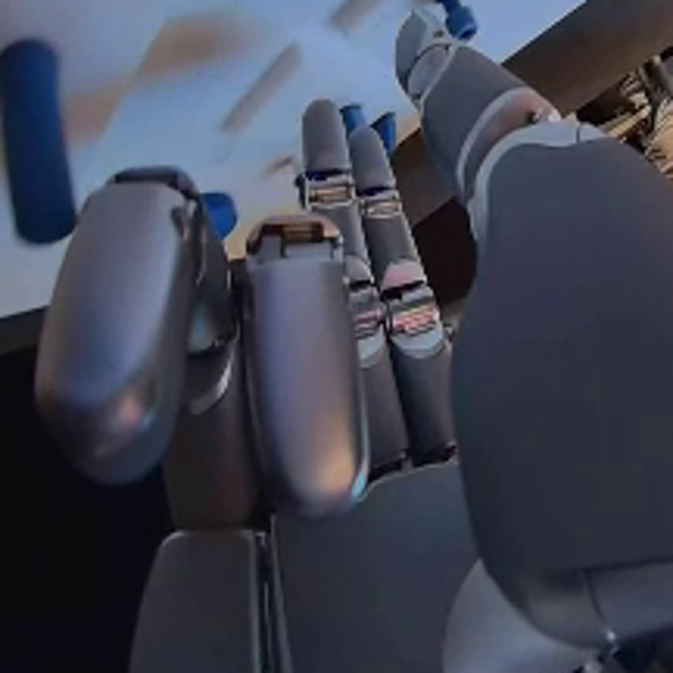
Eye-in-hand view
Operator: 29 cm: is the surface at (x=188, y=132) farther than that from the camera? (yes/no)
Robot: no
